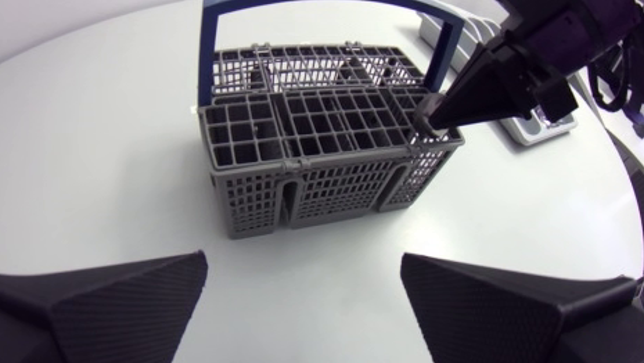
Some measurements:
Q: which of the surface at 144,360 and the surface at 387,164 does the camera see from farther away
a: the surface at 387,164 b: the surface at 144,360
A: a
Q: How far does the camera sit from the surface at 459,218?
a: 363 millimetres b: 584 millimetres
A: a
Q: Ranking the surface at 209,86 and the surface at 197,14 by distance from the camera, which comes out farther?
a: the surface at 209,86 b: the surface at 197,14
A: b
Q: Distance between the surface at 387,164 and the surface at 369,178 please
a: 20 millimetres b: 32 millimetres
A: a
Q: Quick one: depth of the surface at 249,57?
a: 285 millimetres b: 143 millimetres c: 202 millimetres
A: a
Q: What's the depth of the surface at 369,178 in this frame?
a: 267 millimetres b: 554 millimetres
A: a
